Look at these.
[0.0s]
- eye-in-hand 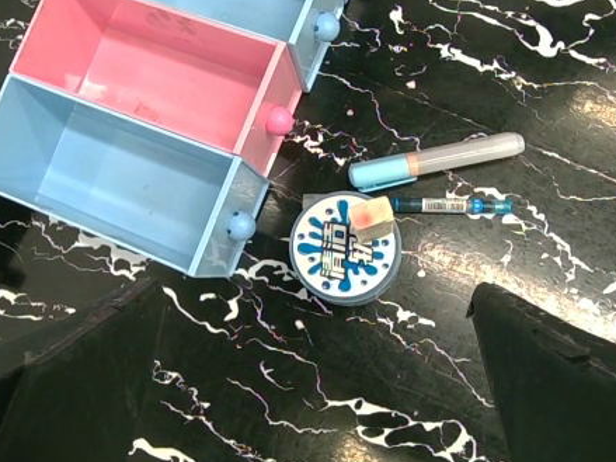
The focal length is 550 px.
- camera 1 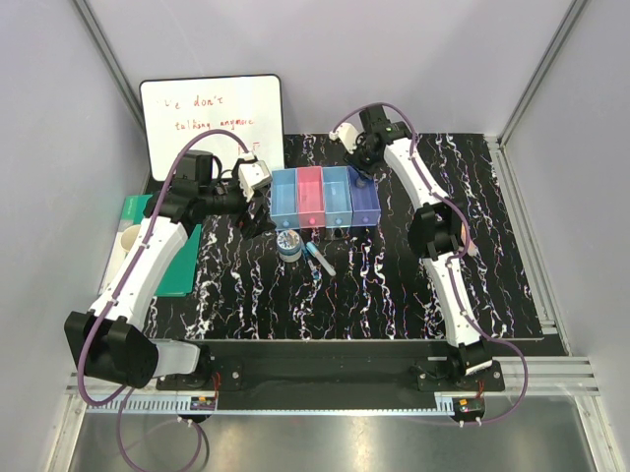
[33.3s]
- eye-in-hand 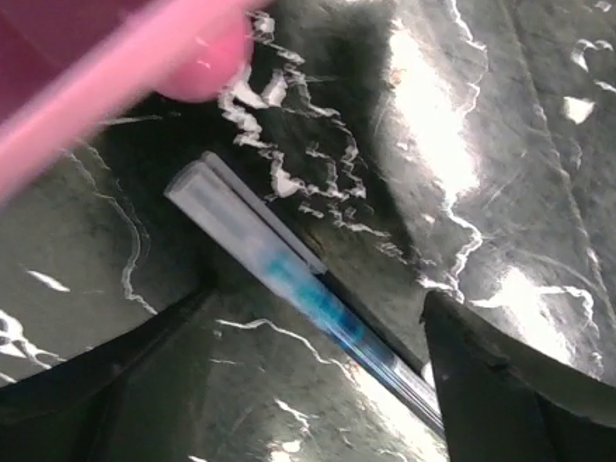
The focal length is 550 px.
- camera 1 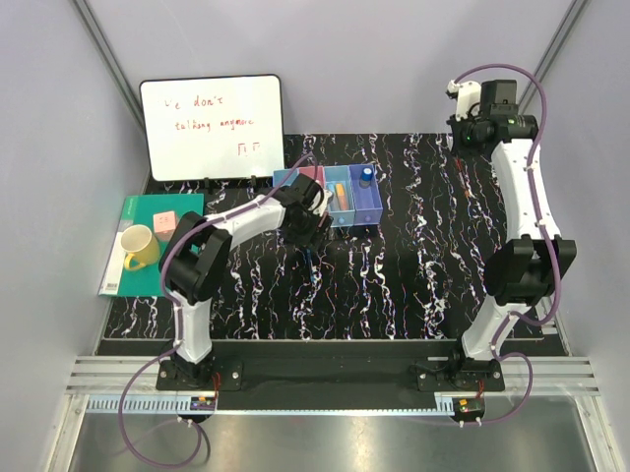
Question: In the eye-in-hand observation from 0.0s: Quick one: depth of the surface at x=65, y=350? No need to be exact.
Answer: 97 millimeters

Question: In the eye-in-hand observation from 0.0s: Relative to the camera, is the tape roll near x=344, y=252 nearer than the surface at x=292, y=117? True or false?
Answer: True

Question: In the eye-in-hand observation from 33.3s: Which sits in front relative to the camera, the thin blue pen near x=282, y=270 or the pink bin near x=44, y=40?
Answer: The pink bin

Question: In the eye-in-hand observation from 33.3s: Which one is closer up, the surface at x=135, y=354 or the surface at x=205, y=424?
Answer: The surface at x=135, y=354

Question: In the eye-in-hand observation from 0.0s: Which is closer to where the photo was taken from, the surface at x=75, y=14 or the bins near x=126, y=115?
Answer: The bins near x=126, y=115

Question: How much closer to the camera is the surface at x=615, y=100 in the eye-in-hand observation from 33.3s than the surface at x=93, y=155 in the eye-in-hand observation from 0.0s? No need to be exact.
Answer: 272 millimeters

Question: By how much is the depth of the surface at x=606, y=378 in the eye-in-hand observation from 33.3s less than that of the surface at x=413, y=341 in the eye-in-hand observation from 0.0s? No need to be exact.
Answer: 180 millimeters

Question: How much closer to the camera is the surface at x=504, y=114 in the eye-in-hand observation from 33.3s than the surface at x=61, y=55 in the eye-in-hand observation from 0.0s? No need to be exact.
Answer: 255 millimeters

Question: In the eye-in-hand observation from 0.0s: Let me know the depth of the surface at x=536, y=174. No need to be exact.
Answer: 373 millimeters

